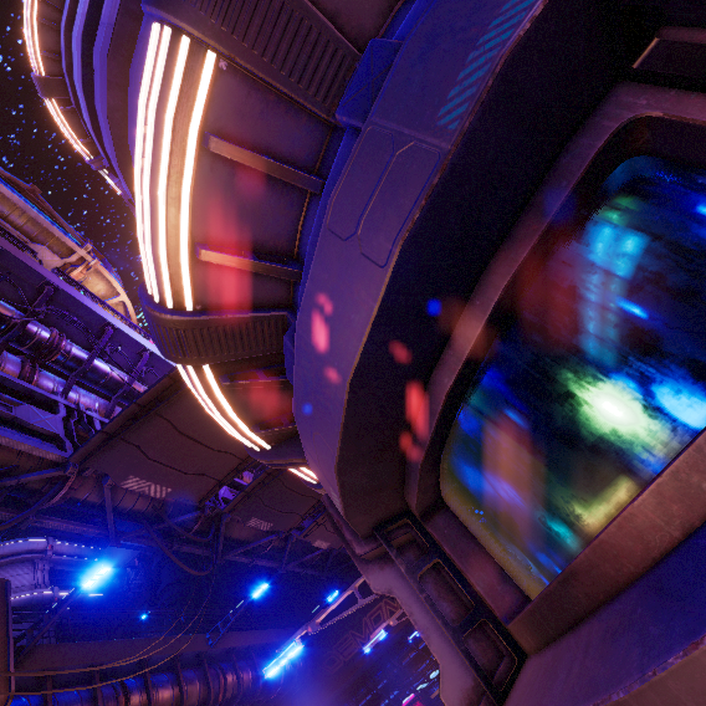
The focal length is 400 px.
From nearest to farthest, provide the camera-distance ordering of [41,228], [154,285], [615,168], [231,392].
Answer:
[615,168] → [154,285] → [231,392] → [41,228]

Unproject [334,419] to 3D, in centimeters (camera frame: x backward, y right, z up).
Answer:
(-258, -11, -44)

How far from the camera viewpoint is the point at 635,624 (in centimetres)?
145

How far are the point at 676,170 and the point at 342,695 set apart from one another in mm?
30998

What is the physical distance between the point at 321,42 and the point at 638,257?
7.38ft

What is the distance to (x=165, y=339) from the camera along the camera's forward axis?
11.4 ft

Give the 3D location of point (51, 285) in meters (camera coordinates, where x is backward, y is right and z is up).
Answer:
(-11.34, -8.38, 1.87)

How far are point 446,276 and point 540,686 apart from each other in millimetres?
2209

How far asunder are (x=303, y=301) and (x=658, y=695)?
7.77 feet

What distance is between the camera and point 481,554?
10.6 feet

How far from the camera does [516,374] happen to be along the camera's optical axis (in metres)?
2.25

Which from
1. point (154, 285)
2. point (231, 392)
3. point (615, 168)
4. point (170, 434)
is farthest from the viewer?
point (170, 434)

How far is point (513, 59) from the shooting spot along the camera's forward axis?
1661 millimetres

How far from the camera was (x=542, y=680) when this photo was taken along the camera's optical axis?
2029 millimetres

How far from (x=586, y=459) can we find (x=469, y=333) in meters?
0.88

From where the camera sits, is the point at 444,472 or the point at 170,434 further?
the point at 170,434

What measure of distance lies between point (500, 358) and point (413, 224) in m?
0.97

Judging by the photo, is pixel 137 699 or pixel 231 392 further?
pixel 137 699

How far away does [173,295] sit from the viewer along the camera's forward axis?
129 inches

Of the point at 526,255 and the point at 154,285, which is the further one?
the point at 154,285

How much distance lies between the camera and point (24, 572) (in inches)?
1191

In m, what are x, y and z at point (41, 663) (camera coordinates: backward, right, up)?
(-10.89, -8.57, -8.56)

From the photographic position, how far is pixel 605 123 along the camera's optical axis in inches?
73.3
